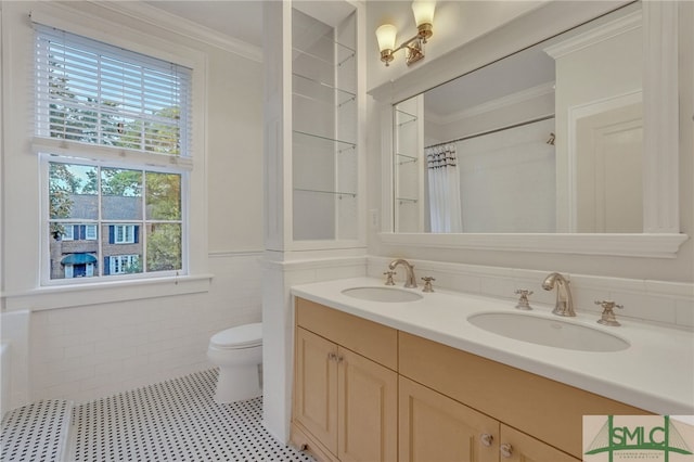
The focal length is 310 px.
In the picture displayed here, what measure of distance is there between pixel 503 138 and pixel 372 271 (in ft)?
3.33

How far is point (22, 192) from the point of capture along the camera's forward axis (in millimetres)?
1850

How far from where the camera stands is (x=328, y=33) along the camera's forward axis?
81.6 inches

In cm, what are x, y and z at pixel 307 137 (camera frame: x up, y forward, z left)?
(56, 187, 24)

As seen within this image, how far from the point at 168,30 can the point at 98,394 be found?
8.52 feet

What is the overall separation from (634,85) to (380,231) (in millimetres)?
1261

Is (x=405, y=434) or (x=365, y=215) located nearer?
(x=405, y=434)

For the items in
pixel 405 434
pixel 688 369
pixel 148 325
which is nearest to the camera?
pixel 688 369

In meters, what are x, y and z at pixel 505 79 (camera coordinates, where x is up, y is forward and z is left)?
(0.66, 1.38, -0.70)

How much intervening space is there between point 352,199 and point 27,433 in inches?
80.9

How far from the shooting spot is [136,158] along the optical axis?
222 cm

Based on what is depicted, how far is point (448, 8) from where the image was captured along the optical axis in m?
1.50

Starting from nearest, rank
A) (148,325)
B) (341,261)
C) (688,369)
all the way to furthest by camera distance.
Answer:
1. (688,369)
2. (341,261)
3. (148,325)

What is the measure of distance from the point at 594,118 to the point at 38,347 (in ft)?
9.97

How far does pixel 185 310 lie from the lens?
2416mm

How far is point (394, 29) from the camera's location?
173 cm

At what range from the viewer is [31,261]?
1.88 meters

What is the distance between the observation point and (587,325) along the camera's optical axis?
3.21ft

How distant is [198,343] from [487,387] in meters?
2.30

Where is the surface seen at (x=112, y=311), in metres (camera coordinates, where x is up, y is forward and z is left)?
(-0.55, 2.13, 1.59)

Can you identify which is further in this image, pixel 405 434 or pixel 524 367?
pixel 405 434

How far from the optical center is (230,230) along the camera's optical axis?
2.66 meters

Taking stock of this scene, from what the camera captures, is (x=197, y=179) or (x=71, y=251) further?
(x=197, y=179)
